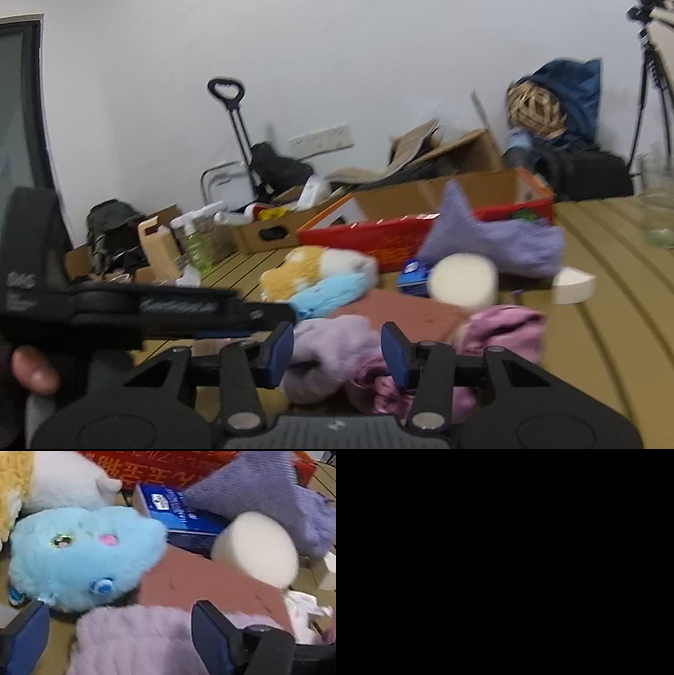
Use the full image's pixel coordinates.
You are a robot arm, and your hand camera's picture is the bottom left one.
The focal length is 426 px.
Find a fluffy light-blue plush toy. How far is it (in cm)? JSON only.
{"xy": [82, 556], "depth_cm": 20.9}
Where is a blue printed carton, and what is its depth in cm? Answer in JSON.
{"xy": [178, 516], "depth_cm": 31.5}
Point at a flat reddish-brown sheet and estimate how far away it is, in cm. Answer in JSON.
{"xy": [212, 584], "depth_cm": 24.1}
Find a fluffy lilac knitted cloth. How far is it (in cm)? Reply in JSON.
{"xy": [138, 664], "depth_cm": 16.2}
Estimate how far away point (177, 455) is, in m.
0.343
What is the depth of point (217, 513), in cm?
32.6
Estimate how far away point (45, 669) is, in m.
0.194
